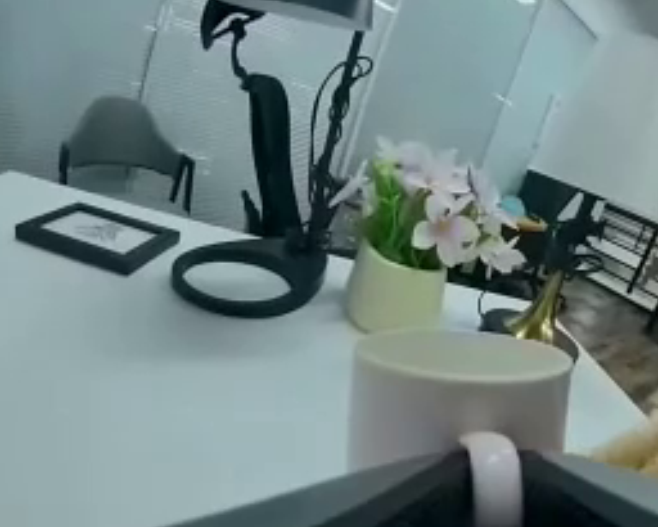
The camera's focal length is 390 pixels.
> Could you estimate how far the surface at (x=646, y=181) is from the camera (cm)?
approximately 27.3 cm
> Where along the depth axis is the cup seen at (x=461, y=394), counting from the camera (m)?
approximately 0.108 m
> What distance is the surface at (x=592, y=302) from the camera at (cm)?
approximately 289.4 cm
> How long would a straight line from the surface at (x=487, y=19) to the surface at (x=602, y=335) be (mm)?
approximately 2395 mm
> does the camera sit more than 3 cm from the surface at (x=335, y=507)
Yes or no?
yes
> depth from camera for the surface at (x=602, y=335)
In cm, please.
approximately 230.9 cm
